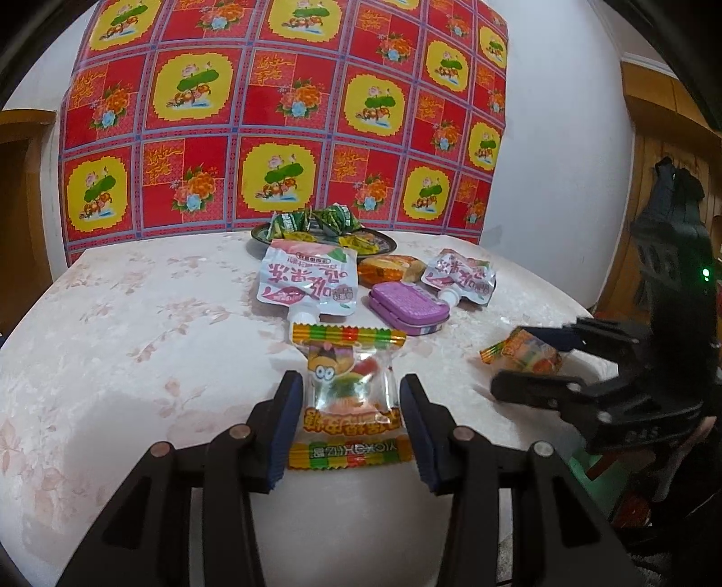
Width of the large pink-and-white spout pouch at [317, 276] greater than 5.3 centimeters? True or false?
Answer: True.
Give me the range from the camera to the large pink-and-white spout pouch at [317, 276]. (in cm)
Answer: 18.7 centimeters.
What distance separates the dark plate at [387, 245] from the camera (cm)?
Answer: 33.2 centimeters.
